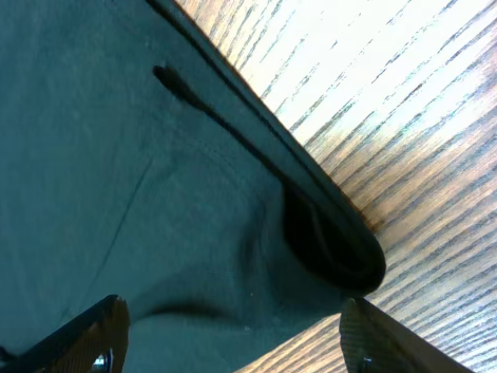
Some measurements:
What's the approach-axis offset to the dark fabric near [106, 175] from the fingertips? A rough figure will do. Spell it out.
One hundred eleven millimetres.
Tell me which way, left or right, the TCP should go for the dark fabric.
Left.
